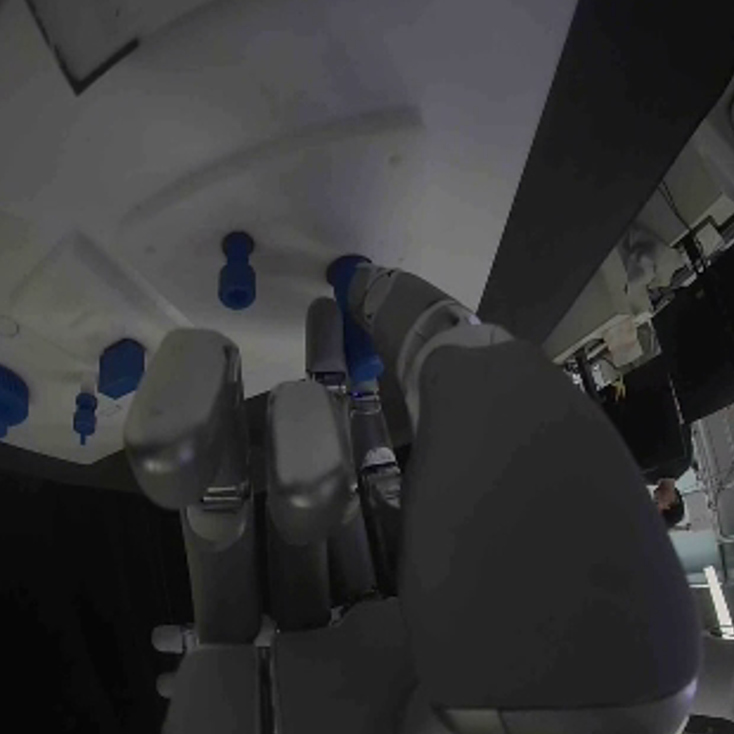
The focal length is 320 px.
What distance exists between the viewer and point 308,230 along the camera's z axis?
0.122 metres

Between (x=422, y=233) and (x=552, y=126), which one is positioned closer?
(x=552, y=126)

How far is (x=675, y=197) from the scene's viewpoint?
1.914ft

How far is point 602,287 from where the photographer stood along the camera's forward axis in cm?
96.9

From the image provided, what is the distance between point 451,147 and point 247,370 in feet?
0.519

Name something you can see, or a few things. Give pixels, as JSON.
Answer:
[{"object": "board", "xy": [107, 152]}]

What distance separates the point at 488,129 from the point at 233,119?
88 mm

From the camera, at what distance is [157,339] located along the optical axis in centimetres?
14.8

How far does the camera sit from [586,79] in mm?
84

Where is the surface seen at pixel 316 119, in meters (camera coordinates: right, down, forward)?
(-0.018, -0.061, 0.089)

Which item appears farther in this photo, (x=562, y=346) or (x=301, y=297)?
(x=562, y=346)

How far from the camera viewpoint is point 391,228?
133 mm

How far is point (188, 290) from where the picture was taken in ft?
0.421

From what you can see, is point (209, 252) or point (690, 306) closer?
point (209, 252)

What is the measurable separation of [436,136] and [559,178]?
0.072 m

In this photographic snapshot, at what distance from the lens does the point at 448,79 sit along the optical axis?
0.283 feet

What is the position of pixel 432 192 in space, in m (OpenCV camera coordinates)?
(0.025, -0.059, 0.126)

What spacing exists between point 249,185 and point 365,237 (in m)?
0.052
